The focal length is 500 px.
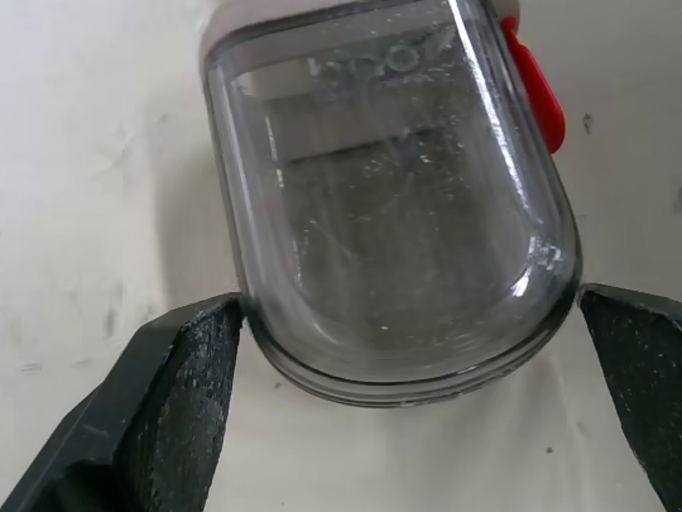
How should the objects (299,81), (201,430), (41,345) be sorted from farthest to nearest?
1. (41,345)
2. (299,81)
3. (201,430)

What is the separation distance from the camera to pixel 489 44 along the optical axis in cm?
9.9

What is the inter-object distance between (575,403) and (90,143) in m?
0.15

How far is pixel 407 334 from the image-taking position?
85mm

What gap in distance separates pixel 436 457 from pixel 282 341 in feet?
0.16

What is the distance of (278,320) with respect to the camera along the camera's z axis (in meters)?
0.09

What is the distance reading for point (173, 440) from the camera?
6.9cm

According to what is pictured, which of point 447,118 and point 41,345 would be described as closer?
point 447,118

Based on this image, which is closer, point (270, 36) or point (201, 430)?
point (201, 430)

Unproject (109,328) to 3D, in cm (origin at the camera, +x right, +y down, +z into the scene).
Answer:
(-5.9, 1.8, 12.8)

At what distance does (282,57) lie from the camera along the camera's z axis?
0.10 m

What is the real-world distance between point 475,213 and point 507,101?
2.5 centimetres

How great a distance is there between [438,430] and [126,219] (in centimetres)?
9.8

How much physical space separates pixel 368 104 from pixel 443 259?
0.04 meters

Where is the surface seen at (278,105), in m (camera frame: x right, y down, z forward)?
(-0.012, -0.030, 0.098)

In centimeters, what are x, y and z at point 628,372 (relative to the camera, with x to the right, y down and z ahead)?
(5.0, 2.0, 8.2)

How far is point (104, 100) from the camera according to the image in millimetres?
155

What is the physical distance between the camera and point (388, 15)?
0.327ft

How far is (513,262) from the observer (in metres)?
0.09

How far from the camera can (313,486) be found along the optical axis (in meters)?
0.11

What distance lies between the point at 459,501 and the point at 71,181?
5.26 inches

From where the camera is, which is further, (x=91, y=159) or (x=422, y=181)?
(x=91, y=159)

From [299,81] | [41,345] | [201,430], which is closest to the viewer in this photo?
[201,430]
